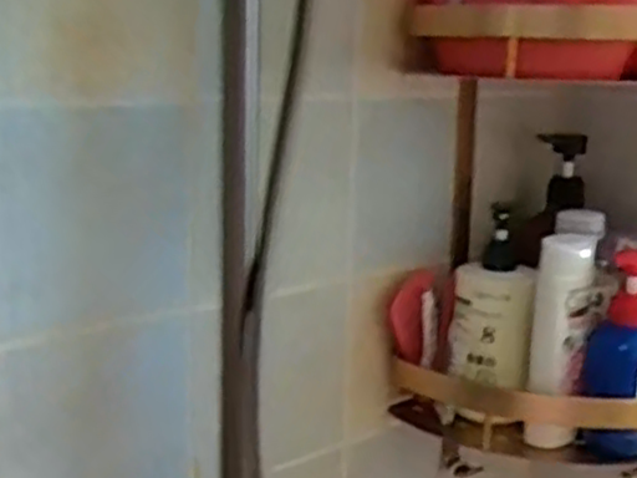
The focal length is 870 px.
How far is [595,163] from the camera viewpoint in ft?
2.886

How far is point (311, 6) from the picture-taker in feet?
1.993

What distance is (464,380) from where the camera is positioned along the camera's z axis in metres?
0.746

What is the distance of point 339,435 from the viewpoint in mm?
757

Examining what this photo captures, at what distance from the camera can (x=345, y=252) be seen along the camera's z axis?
0.712 meters

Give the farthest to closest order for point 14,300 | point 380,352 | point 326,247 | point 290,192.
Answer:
1. point 380,352
2. point 326,247
3. point 290,192
4. point 14,300

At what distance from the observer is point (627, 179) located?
87.2cm

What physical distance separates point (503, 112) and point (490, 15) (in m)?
0.137

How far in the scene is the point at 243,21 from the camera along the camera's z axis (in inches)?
22.00

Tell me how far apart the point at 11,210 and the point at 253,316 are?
0.169 m

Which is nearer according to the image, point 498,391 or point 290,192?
point 290,192

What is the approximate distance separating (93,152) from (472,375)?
0.366m

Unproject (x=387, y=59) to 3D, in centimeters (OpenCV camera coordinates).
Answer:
(5.7, -14.9, 72.0)

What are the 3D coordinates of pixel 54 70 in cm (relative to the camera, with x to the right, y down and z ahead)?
(-16.7, -10.7, 56.1)

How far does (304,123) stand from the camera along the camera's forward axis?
2.052 ft

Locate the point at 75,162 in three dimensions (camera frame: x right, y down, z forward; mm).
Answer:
(-157, -49, 572)

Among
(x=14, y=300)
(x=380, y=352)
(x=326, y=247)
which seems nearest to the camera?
(x=14, y=300)

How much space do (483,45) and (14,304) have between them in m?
0.377

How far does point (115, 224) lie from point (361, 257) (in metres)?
0.224

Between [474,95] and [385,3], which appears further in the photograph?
[474,95]

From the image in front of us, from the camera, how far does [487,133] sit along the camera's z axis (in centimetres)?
82.2

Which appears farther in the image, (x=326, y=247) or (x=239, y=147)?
(x=326, y=247)

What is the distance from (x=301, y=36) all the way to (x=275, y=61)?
0.106 ft
